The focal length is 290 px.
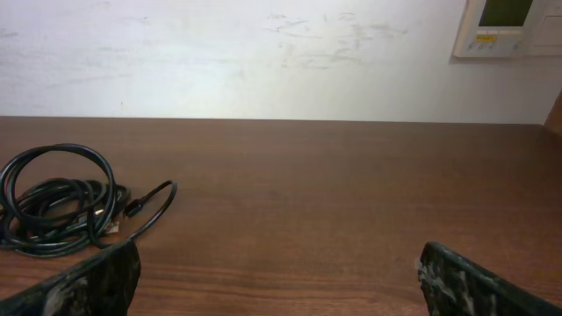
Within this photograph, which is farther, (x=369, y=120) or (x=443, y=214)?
(x=369, y=120)

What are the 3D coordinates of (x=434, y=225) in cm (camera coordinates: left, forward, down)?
(-19.3, 35.0, 8.4)

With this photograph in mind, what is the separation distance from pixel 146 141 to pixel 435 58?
23.30 inches

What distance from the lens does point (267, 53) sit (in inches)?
22.36

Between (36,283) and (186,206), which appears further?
(186,206)

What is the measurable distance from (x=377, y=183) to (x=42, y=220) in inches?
16.50

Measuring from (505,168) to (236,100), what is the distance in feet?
1.667

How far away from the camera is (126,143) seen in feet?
1.754

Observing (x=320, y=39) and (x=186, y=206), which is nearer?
(x=186, y=206)

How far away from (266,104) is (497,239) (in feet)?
1.497

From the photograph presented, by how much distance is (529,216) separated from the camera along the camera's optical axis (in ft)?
1.193

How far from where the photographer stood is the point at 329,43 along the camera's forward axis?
55.7 cm

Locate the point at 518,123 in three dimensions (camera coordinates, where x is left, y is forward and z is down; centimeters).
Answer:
(-53.9, 63.3, -7.5)

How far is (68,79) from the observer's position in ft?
1.961

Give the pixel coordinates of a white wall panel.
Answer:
[509,26]

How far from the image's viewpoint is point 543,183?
42.9cm

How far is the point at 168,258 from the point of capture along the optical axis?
0.304 meters

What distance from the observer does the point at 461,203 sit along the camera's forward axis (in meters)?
0.388
